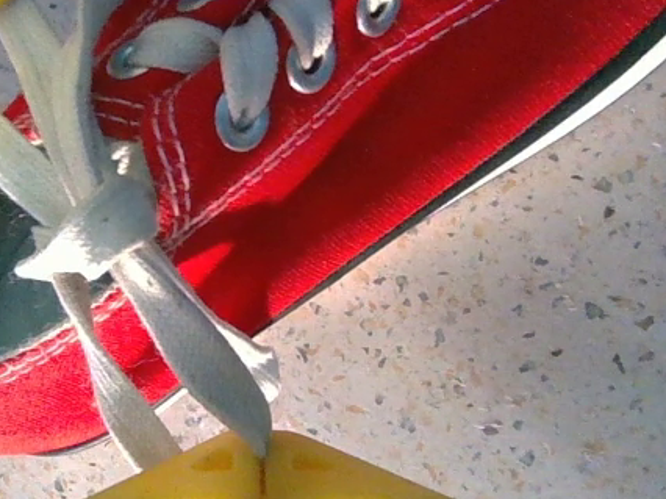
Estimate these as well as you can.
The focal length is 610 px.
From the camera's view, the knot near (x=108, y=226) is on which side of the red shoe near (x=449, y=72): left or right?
Left

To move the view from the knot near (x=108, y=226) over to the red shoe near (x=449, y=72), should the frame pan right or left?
Right

